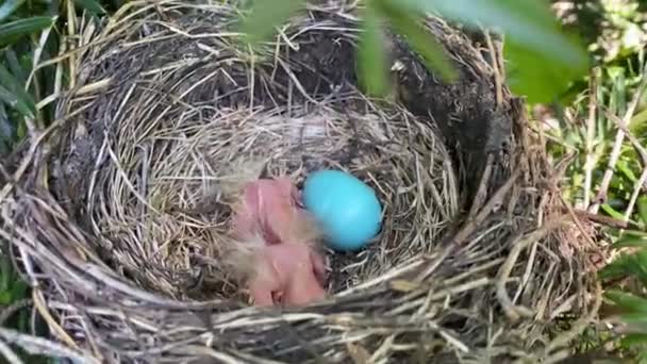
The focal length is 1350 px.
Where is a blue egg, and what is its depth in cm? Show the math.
Pixel: (343, 209)
Endpoints: (314, 172), (369, 240)
Apparent size = √((369 − 314)² + (240 − 172)²) = 87 px
Real size ≈ 2.7 cm
Distance = focal length × real size ÷ apparent size = 1350 × 2.7 ÷ 87 = 41.9 cm
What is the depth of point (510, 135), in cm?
38.4
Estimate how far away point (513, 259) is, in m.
0.348
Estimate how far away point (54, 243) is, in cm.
35.8
